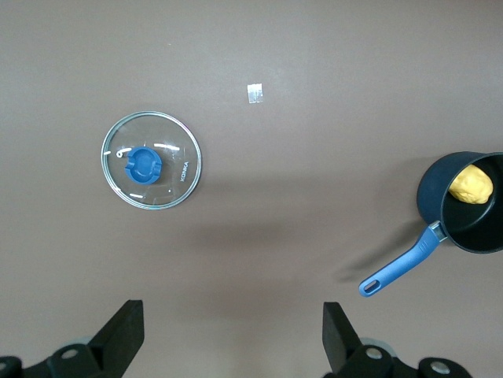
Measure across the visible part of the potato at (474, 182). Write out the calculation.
Actual size: about 6.1 cm
Opposite edges: (463, 202), (482, 170)
Apparent size = sqrt((482 - 463)^2 + (202 - 170)^2) = 37 px
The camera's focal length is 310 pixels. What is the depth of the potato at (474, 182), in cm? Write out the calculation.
Distance from the camera = focal length * actual size / apparent size = 310 * 6.1 / 37 = 51.1 cm
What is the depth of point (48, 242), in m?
0.56
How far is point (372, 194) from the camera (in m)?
0.56
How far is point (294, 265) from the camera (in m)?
0.59
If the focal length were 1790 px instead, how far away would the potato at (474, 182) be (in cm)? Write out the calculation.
Distance from the camera = focal length * actual size / apparent size = 1790 * 6.1 / 37 = 295.1 cm
